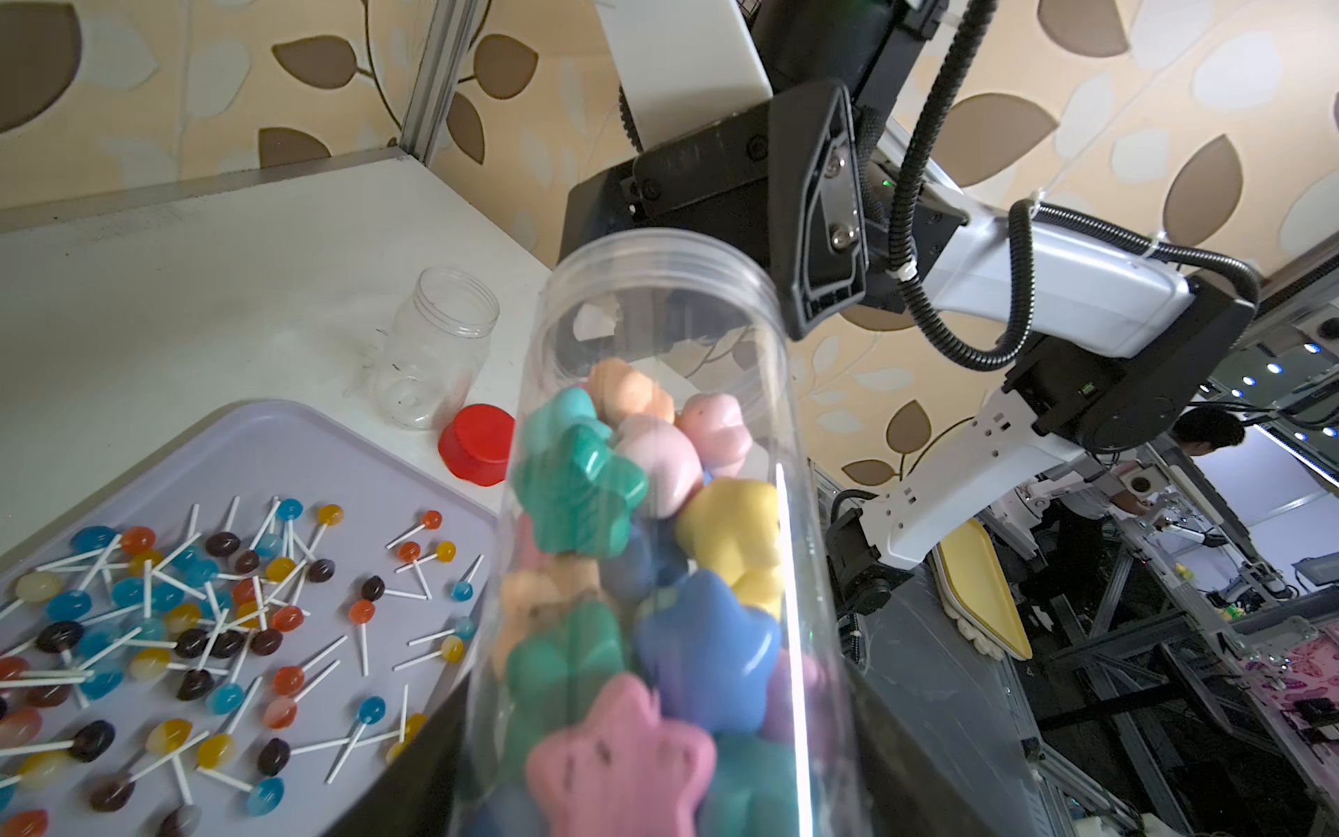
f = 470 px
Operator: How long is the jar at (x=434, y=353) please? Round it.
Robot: 14 centimetres
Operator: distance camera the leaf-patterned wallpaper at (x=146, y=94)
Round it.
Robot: 39 centimetres
